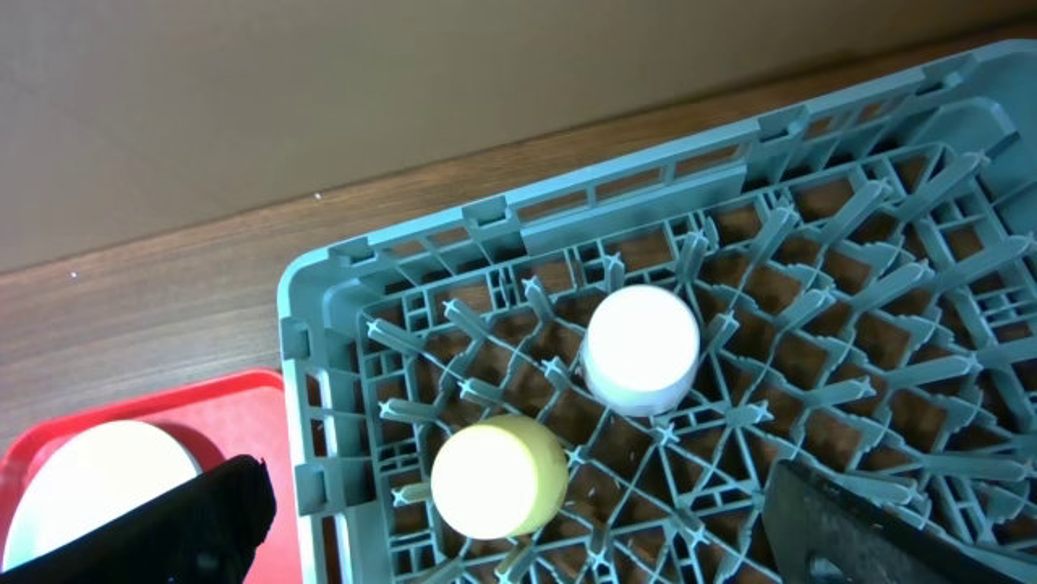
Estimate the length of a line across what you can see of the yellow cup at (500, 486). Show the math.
Actual size ≈ 7.2 cm
Edges: (448, 438), (543, 526)
Size in pixels = √((543 − 448)² + (526 − 438)²) = 129 px
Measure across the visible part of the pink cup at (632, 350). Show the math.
Actual size ≈ 6.3 cm
Edges: (579, 350), (699, 350)
Size in pixels = 699 − 579 = 120 px
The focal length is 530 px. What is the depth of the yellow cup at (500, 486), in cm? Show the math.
Distance from the camera = focal length × actual size / size in pixels = 530 × 7.2 / 129 = 29.6 cm
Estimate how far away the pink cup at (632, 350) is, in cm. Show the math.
Distance from the camera = focal length × actual size / size in pixels = 530 × 6.3 / 120 = 27.8 cm
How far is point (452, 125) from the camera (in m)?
0.428
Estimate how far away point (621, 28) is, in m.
0.361
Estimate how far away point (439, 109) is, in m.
0.407
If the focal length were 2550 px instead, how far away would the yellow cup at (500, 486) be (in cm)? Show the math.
Distance from the camera = focal length × actual size / size in pixels = 2550 × 7.2 / 129 = 142.3 cm
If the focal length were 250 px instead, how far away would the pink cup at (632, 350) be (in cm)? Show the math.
Distance from the camera = focal length × actual size / size in pixels = 250 × 6.3 / 120 = 13.1 cm
